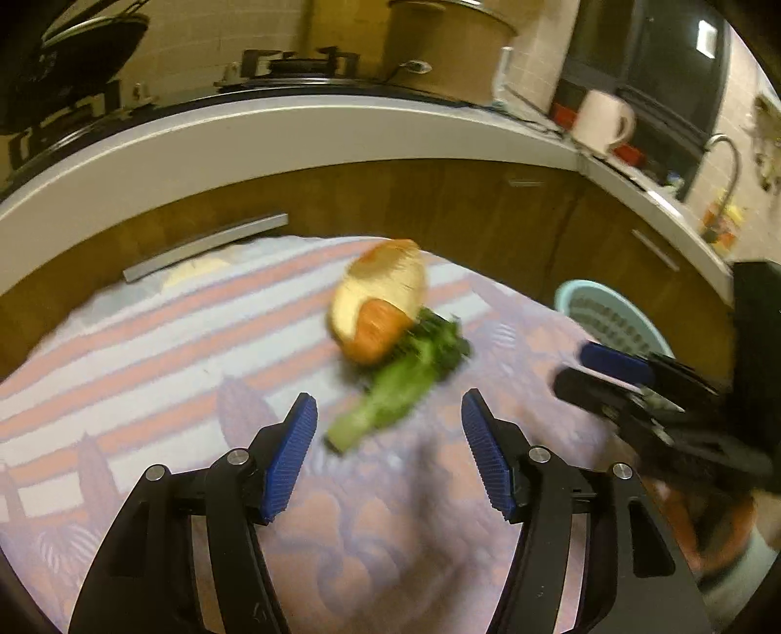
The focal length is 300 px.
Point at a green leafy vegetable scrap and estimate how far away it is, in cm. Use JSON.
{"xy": [390, 390], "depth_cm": 14.2}
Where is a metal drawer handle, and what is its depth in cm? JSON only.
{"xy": [205, 246], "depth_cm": 19.4}
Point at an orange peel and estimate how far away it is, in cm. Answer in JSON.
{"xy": [378, 307], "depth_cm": 15.0}
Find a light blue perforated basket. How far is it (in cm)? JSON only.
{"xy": [609, 312], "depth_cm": 42.4}
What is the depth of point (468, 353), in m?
0.185
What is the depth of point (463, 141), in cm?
28.5
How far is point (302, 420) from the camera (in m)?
0.100
